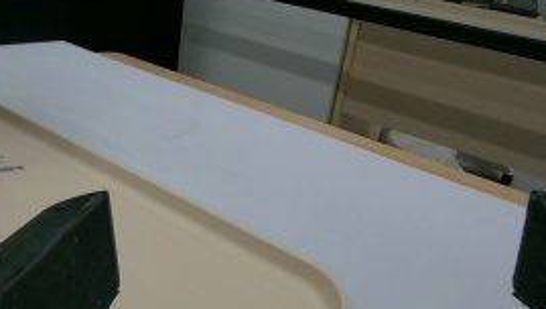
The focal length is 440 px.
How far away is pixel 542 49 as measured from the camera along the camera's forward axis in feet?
3.12

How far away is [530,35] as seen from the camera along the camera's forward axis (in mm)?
1103

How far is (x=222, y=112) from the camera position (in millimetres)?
496

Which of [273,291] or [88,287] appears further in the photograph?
[273,291]

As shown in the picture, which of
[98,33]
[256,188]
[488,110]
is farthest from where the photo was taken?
[488,110]

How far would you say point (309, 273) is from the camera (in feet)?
0.79

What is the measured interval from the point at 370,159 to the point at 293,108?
1.27 metres

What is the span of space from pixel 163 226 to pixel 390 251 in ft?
0.49

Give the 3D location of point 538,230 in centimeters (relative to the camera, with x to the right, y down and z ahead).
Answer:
(5.4, 1.5, 8.7)

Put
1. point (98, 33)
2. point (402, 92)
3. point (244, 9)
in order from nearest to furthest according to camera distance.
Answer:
point (98, 33) → point (402, 92) → point (244, 9)

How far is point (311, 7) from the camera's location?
1199mm

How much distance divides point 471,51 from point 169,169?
122.8cm

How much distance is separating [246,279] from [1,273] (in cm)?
18.8

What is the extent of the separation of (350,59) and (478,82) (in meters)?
0.42

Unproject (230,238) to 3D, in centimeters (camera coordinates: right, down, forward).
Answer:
(-2.6, 5.1, 26.7)

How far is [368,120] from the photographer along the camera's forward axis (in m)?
1.57

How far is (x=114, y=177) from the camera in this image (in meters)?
0.32

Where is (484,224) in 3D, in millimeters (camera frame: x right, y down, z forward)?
(168, 56, 345)

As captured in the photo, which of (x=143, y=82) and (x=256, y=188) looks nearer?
(x=256, y=188)

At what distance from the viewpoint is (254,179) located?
1.173ft

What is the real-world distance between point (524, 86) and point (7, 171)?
4.385 ft

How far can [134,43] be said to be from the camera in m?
1.28

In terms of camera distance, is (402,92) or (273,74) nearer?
(402,92)
